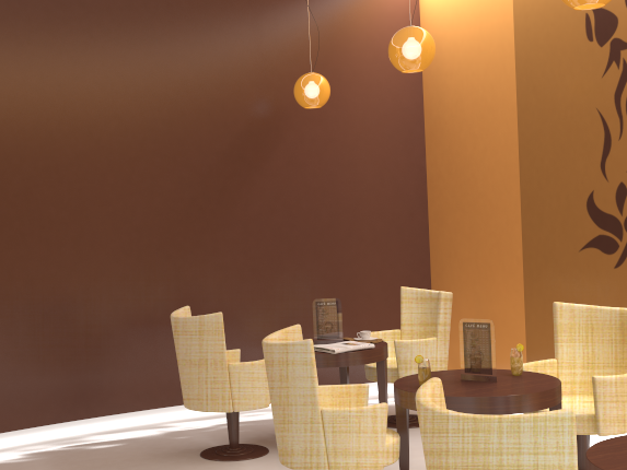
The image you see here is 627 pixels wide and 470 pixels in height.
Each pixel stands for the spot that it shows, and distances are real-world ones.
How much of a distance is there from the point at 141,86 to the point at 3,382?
8.48 feet

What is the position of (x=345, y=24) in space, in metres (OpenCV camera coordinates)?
(0.28, -1.86, 8.65)

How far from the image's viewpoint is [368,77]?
8.73 metres

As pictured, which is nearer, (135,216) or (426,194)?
(135,216)

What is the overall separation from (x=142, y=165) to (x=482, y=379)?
12.2ft

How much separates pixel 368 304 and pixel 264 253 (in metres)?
1.10

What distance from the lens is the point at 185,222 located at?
8015mm

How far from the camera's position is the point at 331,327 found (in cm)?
702

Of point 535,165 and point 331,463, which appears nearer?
point 331,463

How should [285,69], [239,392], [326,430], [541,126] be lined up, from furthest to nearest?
[285,69] > [541,126] > [239,392] > [326,430]

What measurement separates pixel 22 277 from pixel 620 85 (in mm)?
4459

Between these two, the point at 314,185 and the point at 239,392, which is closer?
the point at 239,392

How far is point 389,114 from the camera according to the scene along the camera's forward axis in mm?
8806

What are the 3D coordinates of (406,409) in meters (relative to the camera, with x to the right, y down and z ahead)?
(0.50, 0.95, 5.30)

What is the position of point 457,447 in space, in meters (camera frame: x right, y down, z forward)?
(0.43, 0.64, 2.91)

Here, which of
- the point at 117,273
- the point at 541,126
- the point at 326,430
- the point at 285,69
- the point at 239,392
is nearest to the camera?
the point at 326,430

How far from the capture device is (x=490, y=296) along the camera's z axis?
26.2ft

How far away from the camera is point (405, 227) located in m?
8.86

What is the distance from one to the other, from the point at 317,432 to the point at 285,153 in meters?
4.12

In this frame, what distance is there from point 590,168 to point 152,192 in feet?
11.1

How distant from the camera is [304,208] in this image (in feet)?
27.9

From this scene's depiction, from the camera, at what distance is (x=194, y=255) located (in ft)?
26.4

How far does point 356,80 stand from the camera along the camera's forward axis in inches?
342
